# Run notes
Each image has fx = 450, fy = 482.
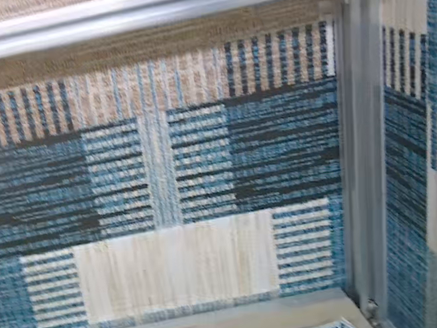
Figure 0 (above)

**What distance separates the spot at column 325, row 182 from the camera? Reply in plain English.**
61.7 centimetres.

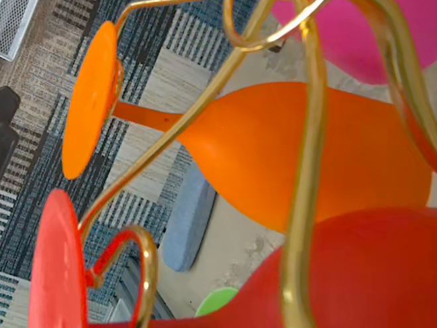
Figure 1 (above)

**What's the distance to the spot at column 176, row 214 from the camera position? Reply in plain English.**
Maybe 75.0 centimetres.

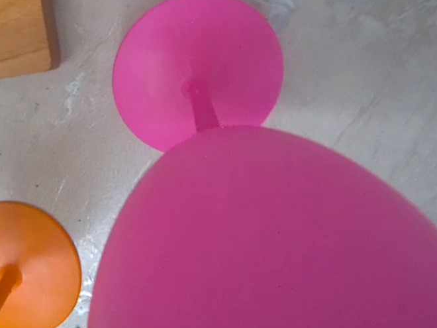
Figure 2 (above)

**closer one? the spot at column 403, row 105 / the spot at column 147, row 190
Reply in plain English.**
The spot at column 147, row 190, it seems.

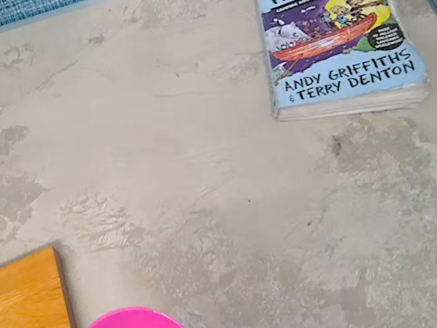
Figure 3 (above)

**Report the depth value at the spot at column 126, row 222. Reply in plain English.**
45.9 centimetres.

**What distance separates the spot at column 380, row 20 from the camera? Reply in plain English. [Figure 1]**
It's roughly 15.1 centimetres from the lens.

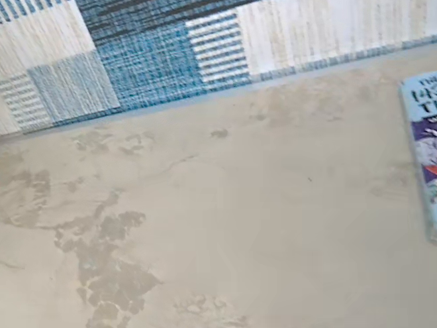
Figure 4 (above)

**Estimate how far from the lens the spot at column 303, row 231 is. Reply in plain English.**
Approximately 52.6 centimetres.

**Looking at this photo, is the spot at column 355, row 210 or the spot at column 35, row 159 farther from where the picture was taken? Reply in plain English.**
That's the spot at column 35, row 159.

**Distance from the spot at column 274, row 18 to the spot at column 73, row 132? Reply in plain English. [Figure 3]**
I get 26.3 centimetres.

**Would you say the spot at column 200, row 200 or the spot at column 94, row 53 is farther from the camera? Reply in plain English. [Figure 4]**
I'd go with the spot at column 94, row 53.

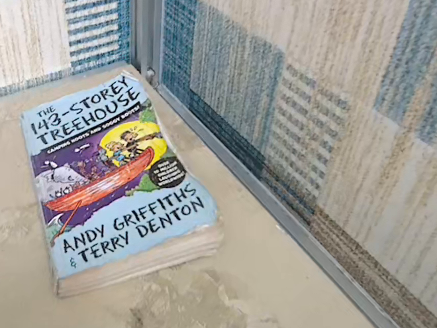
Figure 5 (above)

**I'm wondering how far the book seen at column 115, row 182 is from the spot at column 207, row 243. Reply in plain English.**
Looks like 8.6 centimetres.

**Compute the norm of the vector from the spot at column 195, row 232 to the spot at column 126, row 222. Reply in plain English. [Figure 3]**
About 6.9 centimetres apart.

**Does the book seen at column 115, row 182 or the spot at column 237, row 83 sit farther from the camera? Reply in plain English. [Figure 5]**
My answer is the spot at column 237, row 83.

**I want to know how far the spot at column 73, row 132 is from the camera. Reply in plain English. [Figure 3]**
Its depth is about 51.1 centimetres.

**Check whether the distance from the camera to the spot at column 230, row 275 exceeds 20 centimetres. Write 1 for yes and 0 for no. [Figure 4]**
1

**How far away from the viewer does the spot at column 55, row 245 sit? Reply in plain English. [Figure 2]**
23.1 centimetres or so.

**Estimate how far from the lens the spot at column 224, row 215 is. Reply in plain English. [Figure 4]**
I'd say 55.3 centimetres.

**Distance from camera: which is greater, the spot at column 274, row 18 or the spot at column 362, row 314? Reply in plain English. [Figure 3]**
The spot at column 274, row 18, I'd say.

